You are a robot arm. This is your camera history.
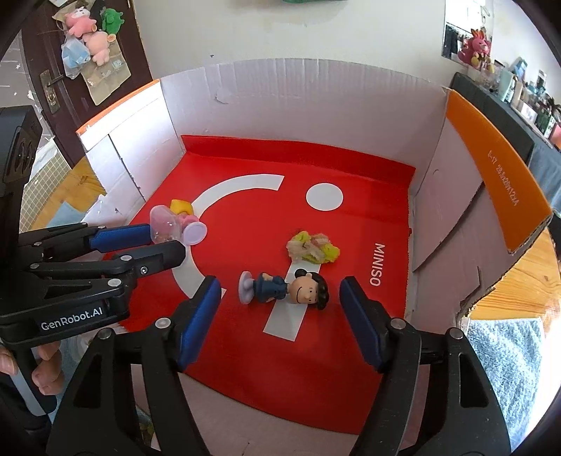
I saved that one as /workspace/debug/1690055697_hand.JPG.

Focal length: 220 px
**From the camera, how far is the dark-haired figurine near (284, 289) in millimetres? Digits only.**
125

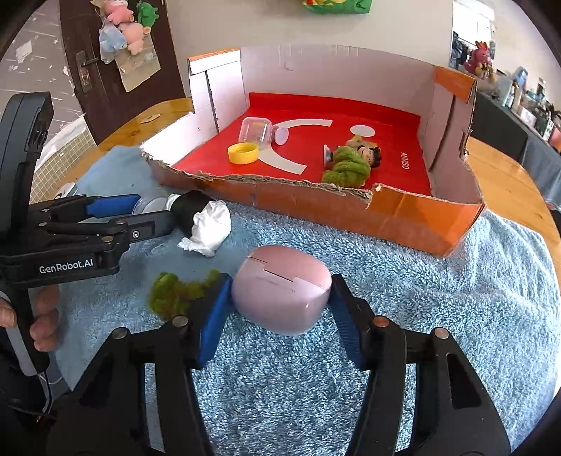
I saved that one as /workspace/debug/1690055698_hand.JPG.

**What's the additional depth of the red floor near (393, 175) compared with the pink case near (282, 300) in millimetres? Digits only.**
82

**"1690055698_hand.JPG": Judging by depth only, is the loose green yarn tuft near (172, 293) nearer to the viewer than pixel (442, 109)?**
yes

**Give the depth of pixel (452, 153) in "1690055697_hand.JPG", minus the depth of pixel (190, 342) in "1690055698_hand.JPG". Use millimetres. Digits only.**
40

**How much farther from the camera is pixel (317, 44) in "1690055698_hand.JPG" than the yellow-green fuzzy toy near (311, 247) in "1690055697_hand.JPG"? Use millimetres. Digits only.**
69

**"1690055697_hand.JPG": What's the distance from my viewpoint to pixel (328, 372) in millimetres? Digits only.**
101

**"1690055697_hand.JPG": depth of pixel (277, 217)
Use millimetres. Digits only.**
178

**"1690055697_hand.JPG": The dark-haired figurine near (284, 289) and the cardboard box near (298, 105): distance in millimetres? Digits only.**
147

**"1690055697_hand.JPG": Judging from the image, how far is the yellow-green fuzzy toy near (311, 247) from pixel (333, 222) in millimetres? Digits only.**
40

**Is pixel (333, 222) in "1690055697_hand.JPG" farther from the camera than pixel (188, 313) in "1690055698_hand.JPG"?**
yes

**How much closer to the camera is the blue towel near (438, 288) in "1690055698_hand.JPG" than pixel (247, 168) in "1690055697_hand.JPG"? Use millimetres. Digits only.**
110

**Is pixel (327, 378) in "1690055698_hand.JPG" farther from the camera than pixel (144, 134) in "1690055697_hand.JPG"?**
no

